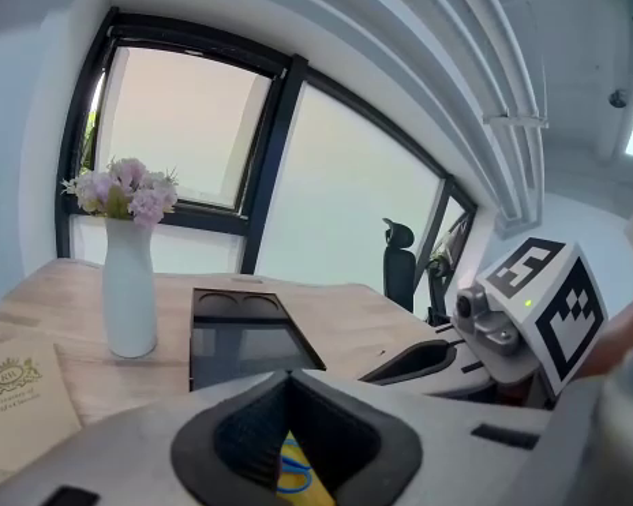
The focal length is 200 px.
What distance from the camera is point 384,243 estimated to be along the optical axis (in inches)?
67.25

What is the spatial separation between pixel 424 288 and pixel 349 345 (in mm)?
2199

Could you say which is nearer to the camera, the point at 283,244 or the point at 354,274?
the point at 283,244

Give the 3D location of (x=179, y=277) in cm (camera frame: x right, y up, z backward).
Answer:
(-43.4, -7.3, -56.3)

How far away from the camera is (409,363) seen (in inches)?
6.56

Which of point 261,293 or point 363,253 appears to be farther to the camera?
point 363,253

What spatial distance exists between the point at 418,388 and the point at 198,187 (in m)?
1.188

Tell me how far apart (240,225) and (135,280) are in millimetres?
765

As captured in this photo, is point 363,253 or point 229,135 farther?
point 363,253

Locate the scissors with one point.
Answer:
(295, 469)

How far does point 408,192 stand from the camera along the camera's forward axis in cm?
169.6

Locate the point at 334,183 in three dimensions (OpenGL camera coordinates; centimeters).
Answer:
(12.0, 43.6, -127.7)

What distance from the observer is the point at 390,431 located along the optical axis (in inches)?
2.03

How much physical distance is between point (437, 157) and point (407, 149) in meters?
0.347

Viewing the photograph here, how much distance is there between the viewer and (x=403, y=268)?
124.3 cm

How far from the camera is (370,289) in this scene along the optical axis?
1085 millimetres

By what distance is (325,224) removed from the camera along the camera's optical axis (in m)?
1.328

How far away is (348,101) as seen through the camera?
111.1cm
